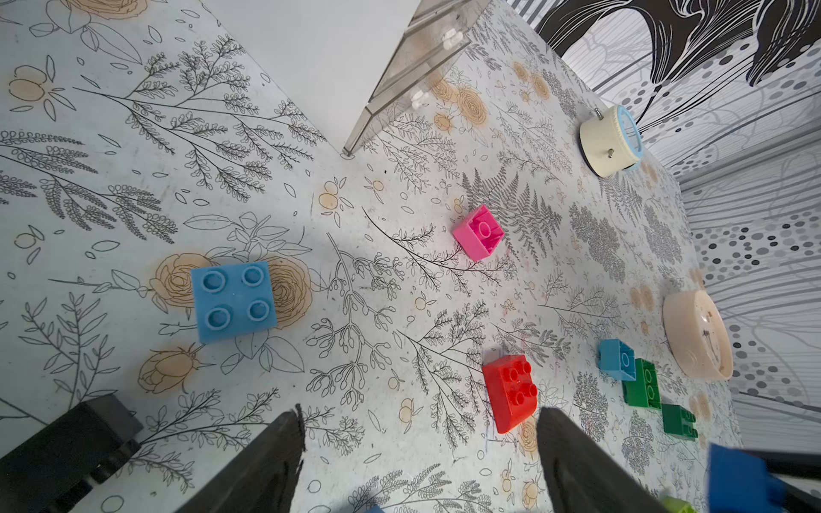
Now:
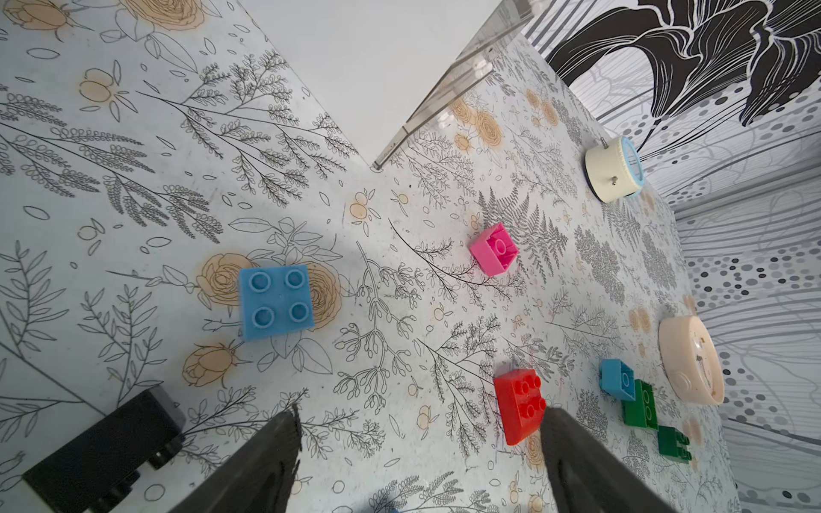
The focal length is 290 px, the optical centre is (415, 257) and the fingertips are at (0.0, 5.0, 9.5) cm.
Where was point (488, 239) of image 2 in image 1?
[471, 222]
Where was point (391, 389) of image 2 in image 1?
[369, 383]
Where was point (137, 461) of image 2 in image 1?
[82, 475]
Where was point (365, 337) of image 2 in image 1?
[339, 331]
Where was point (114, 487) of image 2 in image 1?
[52, 504]
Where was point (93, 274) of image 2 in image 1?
[34, 284]
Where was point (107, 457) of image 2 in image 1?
[53, 472]
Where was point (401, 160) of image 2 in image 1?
[374, 145]
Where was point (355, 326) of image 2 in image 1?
[329, 321]
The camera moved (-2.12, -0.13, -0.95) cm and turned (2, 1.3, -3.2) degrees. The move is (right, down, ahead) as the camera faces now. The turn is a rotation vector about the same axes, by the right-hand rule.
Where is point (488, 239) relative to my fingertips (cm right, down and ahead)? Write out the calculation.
Same point in image 1: (471, 222)
Lens distortion: small
With the camera's turn undone = (471, 222) rotated by (-2, -1.3, 3.2) degrees = (466, 235)
Shift in x = 466 - 488 = -22 px
Pixels from centre = 466 - 415 = 51 px
Depth = (focal length * move right - pixels from centre * move ahead) / shift = (290 * (-2.12) - 51 * (-0.95)) / (-22) = (-614.8 - (-48.45)) / (-22) = -566.35 / (-22) = 25.7 cm
Right of the camera = (x - centre x) * depth / focal length = (488 - 415) * 25.7 / 290 = 6.5 cm
Down from the camera = (y - centre y) * depth / focal length = (239 - 257) * 25.7 / 290 = -1.6 cm
Offset = (right, down, depth) - fingertips = (6.5, -1.6, 25.7) - (0.0, 5.0, 9.5) = (6.5, -6.6, 16.2) cm
Would the fingertips close on that exact spot? no
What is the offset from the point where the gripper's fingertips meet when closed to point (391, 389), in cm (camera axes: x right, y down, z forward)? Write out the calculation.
Same point in image 1: (369, 383)
Lens distortion: small
With the camera's turn undone = (369, 383) rotated by (-2, -1.3, 3.2) degrees = (354, 393)
Shift in x = 354 - 391 = -37 px
Pixels from centre = 354 - 415 = -61 px
Depth = (focal length * move right - pixels from centre * move ahead) / shift = (290 * (-2.12) - (-61) * (-0.95)) / (-37) = (-614.8 - 57.95) / (-37) = -672.75 / (-37) = 18.2 cm
Right of the camera ≈ -1.5 cm
Down from the camera ≈ 7.7 cm
Offset = (right, down, depth) - fingertips = (-1.5, 7.7, 18.2) - (0.0, 5.0, 9.5) = (-1.5, 2.7, 8.7) cm
Would the fingertips close on that exact spot? no
